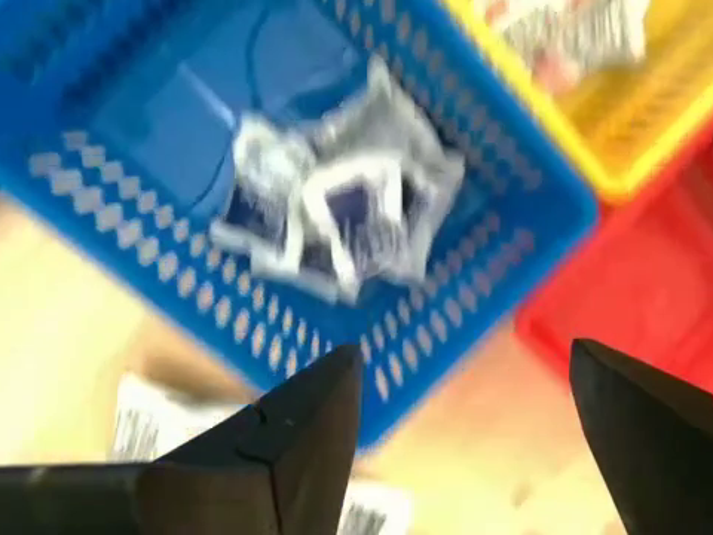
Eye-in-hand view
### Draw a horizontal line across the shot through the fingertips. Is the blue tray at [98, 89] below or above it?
above

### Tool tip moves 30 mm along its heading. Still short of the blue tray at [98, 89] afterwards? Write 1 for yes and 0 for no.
1

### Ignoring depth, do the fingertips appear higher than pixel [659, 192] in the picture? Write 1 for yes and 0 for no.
0

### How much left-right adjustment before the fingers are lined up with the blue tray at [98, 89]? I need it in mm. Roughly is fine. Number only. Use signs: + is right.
-114

